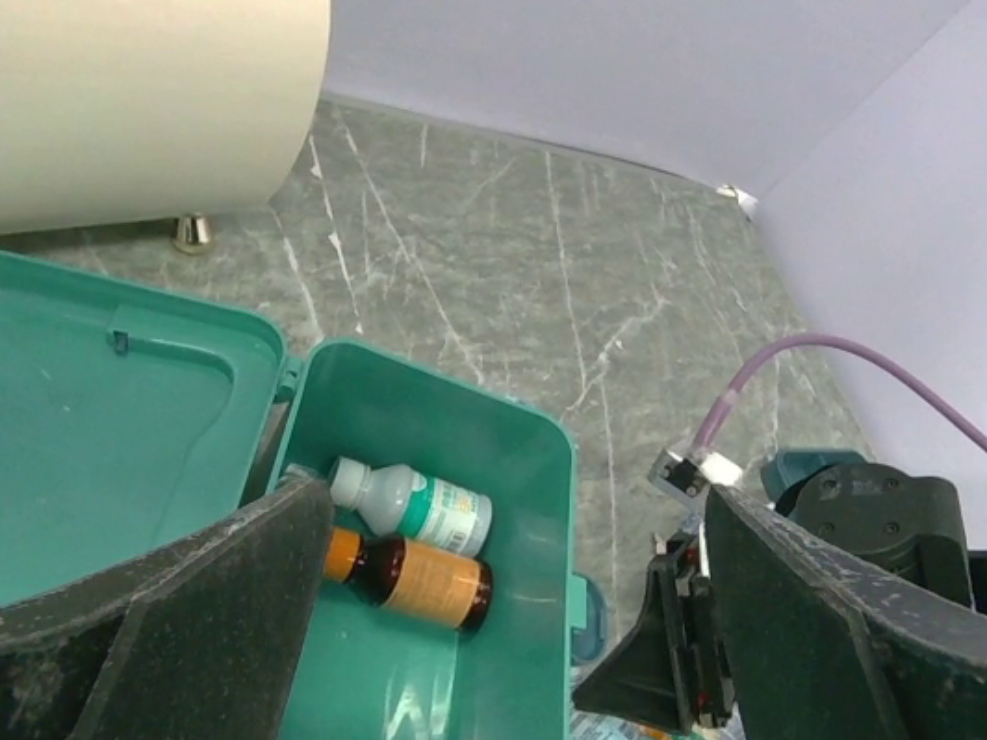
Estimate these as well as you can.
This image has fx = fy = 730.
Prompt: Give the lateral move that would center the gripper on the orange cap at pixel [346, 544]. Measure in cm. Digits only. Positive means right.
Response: -11.3

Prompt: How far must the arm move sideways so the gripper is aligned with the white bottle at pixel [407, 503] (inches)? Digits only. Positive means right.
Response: -3.3

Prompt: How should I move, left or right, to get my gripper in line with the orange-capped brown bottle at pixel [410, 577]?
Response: left

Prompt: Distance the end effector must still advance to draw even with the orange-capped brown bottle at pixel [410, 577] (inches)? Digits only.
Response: 4.3

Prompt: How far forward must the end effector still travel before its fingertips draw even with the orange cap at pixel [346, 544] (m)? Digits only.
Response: 0.122

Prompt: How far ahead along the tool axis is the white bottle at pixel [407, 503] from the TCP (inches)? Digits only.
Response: 6.1

